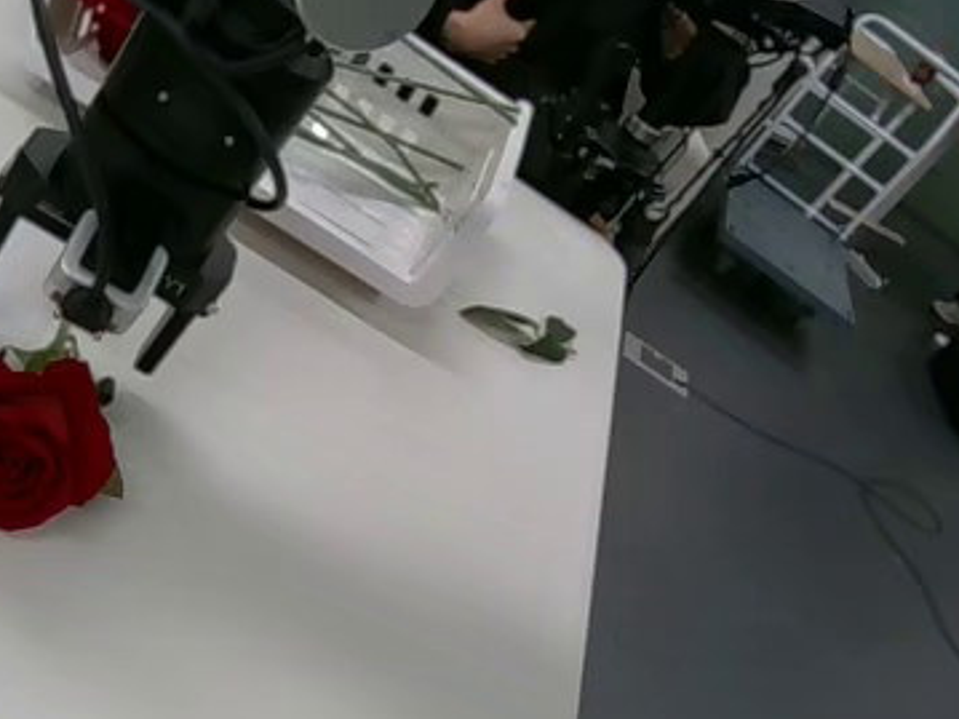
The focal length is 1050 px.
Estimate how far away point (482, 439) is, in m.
0.76
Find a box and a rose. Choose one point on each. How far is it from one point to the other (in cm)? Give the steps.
Box: at (396, 188), depth ≈ 94.2 cm
Rose: at (14, 439), depth ≈ 46.7 cm
Offset in the image plane ≈ 27.2 cm
Depth offset = 94.2 - 46.7 = 47.5 cm
Distance = sqrt(offset in the image plane^2 + depth offset^2) = sqrt(27.2^2 + 47.5^2) = 54.7 cm
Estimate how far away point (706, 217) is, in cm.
380.8
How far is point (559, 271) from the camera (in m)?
1.05
